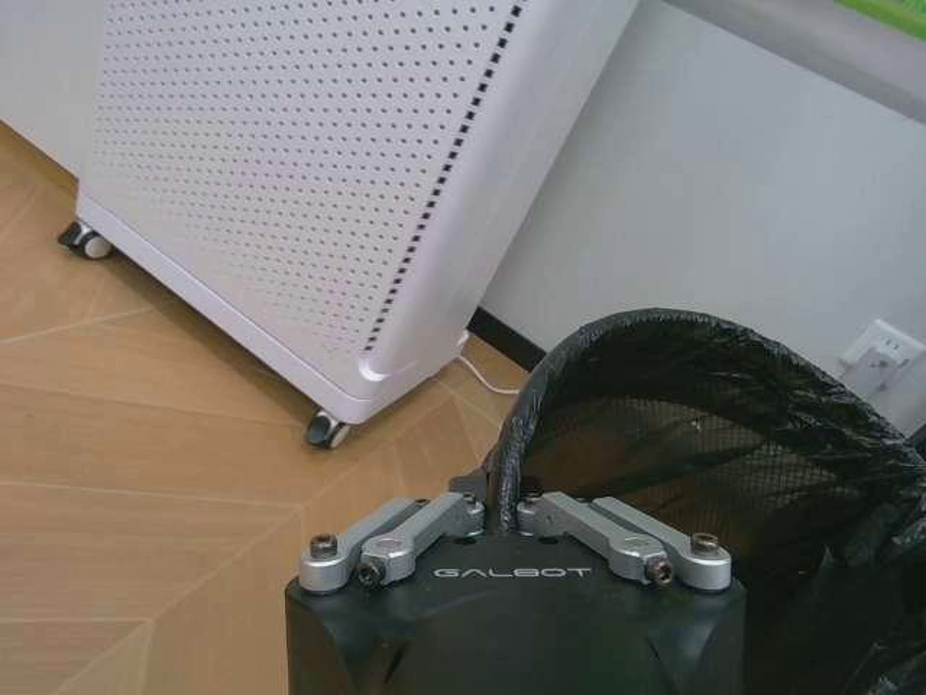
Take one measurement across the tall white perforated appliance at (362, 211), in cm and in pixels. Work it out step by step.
True size ~ 66.1 cm
Opposite edges: (77, 211), (525, 211)
Apparent size = 525 - 77 = 448 px
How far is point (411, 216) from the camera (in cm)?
60.9
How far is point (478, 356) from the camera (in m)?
1.16
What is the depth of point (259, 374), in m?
0.83
